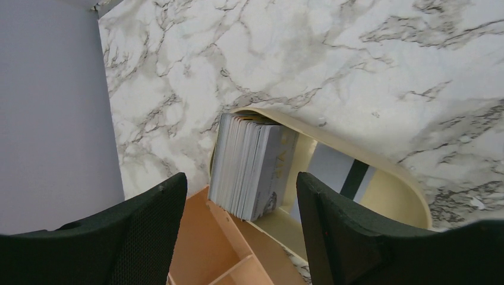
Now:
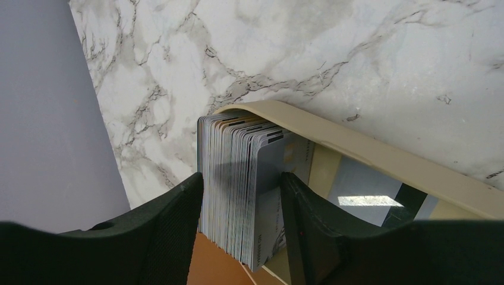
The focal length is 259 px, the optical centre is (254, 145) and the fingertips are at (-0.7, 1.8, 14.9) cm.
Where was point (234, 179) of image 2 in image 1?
[243, 154]
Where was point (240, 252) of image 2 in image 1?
[241, 212]
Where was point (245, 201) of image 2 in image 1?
[251, 173]
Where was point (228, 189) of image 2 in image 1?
[238, 164]
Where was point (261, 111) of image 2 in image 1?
[266, 113]
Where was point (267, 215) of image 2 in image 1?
[264, 182]
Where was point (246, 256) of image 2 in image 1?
[246, 214]
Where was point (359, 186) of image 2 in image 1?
[327, 165]
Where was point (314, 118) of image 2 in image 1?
[298, 121]
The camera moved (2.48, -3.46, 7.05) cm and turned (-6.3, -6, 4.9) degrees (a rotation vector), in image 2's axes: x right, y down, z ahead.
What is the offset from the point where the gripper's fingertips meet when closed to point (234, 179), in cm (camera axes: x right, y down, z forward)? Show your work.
Match in image 1: (243, 154)
Lens distortion: small
With the camera's turn undone = (243, 154) rotated by (6.3, 6, -4.9) degrees = (270, 125)
Disparity in y = 125 − 179 = -54 px
Pixels from centre = 125 − 145 = -20 px
Depth = (focal length × move down − pixels from centre × move ahead) / disparity = (259 × (-3.46) − (-20) × 7.05) / (-54) = (-896.14 − (-141)) / (-54) = -755.14 / (-54) = 14.0 cm
Right of the camera = (x − centre x) × depth / focal length = (234 − 254) × 14.0 / 259 = -1.1 cm
Down from the camera = (y − centre y) × depth / focal length = (179 − 145) × 14.0 / 259 = 1.8 cm
From the fingertips = (right, down, depth) − fingertips = (-1.1, 1.8, 14.0) − (-0.7, 1.8, 14.9) = (-0.4, 0.0, -0.9) cm
Would the fingertips close on that exact spot? yes
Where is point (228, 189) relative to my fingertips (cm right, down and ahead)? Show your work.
Match in image 1: (238, 164)
Lens distortion: small
With the camera's turn undone = (238, 164) rotated by (6.3, 6, -4.9) degrees = (266, 136)
Disparity in y = 136 − 189 = -53 px
Pixels from centre = 136 − 145 = -9 px
Depth = (focal length × move down − pixels from centre × move ahead) / disparity = (259 × (-3.46) − (-9) × 7.05) / (-53) = (-896.14 − (-63.45)) / (-53) = -832.69 / (-53) = 15.7 cm
Right of the camera = (x − centre x) × depth / focal length = (228 − 254) × 15.7 / 259 = -1.6 cm
Down from the camera = (y − centre y) × depth / focal length = (189 − 145) × 15.7 / 259 = 2.7 cm
From the fingertips = (right, down, depth) − fingertips = (-1.6, 2.7, 15.7) − (-0.7, 1.8, 14.9) = (-0.9, 0.9, 0.8) cm
Would the fingertips close on that exact spot? maybe
